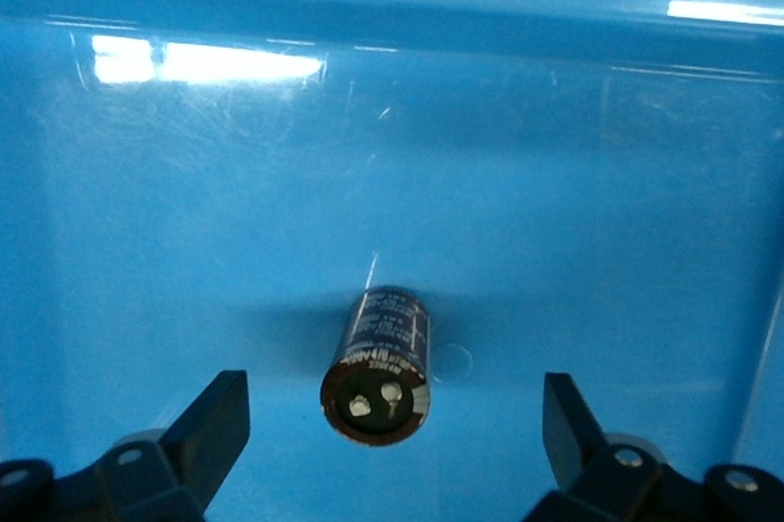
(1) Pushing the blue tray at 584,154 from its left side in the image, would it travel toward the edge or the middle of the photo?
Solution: the edge
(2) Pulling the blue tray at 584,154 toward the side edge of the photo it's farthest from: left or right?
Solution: left
